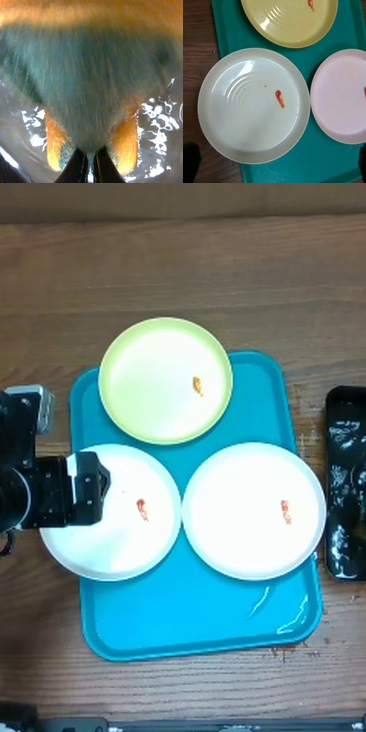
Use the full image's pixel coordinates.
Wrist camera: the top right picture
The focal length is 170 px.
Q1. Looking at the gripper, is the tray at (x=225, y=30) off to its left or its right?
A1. To bring the tool in line with the tray at (x=225, y=30), nudge it left.

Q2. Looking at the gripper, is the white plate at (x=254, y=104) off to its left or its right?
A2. To bring the tool in line with the white plate at (x=254, y=104), nudge it left.

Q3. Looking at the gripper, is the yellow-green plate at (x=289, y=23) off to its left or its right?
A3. To bring the tool in line with the yellow-green plate at (x=289, y=23), nudge it right.

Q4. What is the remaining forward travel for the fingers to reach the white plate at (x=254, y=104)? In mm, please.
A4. For the fingertips to be even with the white plate at (x=254, y=104), the arm must advance 173 millimeters.

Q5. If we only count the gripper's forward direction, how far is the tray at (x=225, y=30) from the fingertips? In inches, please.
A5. The approach depth from the fingertips to the tray at (x=225, y=30) is about 9.0 inches.

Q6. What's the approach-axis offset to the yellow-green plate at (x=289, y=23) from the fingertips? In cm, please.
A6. In the pointing direction, the distance still to close between the jaws and the yellow-green plate at (x=289, y=23) is 26.3 centimeters.

